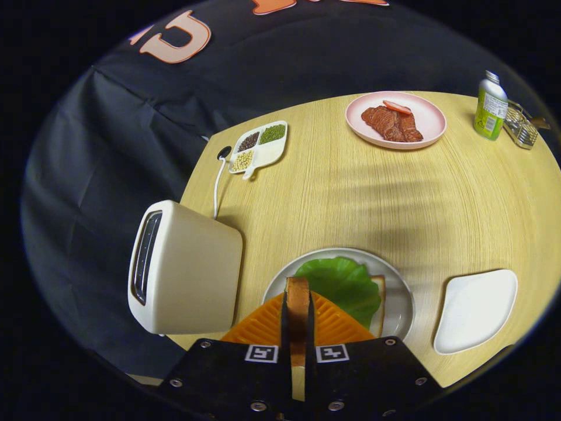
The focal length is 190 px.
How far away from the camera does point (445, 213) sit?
0.651ft

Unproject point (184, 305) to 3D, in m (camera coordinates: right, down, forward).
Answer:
(-0.136, 0.146, 0.209)

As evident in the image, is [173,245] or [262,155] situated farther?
[262,155]

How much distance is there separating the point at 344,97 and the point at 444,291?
1.845 ft

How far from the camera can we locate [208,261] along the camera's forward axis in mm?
263

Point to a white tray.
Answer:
[474, 311]

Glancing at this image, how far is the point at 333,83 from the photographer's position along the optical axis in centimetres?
46.2

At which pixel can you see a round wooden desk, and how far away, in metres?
[375, 193], 0.270 metres

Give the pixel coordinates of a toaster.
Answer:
(185, 272)

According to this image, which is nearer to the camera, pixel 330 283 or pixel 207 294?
pixel 330 283

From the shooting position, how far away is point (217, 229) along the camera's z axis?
0.948 feet

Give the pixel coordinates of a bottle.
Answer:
(490, 106)

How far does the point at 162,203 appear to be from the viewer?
0.244 metres

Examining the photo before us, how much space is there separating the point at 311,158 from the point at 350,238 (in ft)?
0.663

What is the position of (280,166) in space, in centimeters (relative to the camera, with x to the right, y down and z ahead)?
(-0.2, -10.6, 39.6)

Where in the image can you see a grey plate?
[400,304]

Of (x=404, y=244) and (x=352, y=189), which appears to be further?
(x=352, y=189)

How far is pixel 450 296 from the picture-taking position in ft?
0.469

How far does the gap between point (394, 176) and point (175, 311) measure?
396mm

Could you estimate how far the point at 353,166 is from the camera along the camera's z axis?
0.311 m

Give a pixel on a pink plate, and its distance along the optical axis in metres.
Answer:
[430,120], 0.257 metres

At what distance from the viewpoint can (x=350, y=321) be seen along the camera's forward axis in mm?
90

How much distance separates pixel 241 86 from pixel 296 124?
370 millimetres
